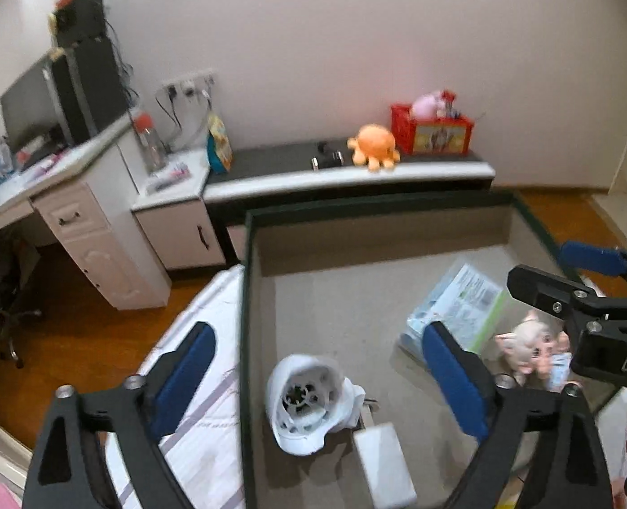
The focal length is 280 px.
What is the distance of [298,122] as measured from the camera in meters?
1.100

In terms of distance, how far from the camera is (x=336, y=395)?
0.458 ft

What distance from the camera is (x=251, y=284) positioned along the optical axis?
19.6cm

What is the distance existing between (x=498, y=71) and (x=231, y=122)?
135.0 centimetres

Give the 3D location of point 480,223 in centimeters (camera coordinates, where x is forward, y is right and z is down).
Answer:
(25.2, 17.5, -3.2)

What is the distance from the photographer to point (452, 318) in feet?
0.567

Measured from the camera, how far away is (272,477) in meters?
0.133

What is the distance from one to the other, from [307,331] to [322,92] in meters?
1.088

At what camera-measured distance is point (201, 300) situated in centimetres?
24.5

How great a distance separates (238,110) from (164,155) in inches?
14.98

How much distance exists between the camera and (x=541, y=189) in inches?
59.61

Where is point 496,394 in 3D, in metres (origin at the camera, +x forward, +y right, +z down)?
(0.061, 0.054, 0.042)

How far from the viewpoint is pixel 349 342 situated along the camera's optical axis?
201 mm

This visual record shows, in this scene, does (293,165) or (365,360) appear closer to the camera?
(365,360)

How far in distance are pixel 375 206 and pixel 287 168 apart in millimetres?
812

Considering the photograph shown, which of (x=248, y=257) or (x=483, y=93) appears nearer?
(x=248, y=257)

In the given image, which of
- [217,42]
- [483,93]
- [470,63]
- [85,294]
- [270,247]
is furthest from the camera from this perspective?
[85,294]

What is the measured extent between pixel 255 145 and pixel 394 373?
116.9 centimetres

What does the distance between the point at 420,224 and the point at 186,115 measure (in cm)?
111.8

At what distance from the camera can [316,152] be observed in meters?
1.071

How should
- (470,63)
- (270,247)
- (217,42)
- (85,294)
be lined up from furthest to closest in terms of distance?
1. (85,294)
2. (470,63)
3. (217,42)
4. (270,247)

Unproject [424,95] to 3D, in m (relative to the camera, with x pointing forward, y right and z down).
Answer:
(1.048, 0.509, -0.728)

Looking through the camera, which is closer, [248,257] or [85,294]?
[248,257]
